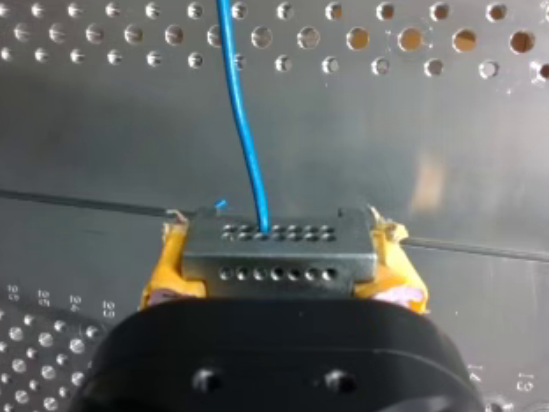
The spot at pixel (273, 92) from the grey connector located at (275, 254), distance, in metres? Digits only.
0.125
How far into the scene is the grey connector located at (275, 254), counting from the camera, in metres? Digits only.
0.115
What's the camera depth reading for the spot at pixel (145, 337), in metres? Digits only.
0.081
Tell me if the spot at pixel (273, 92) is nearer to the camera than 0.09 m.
No.
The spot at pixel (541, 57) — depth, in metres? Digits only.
0.193
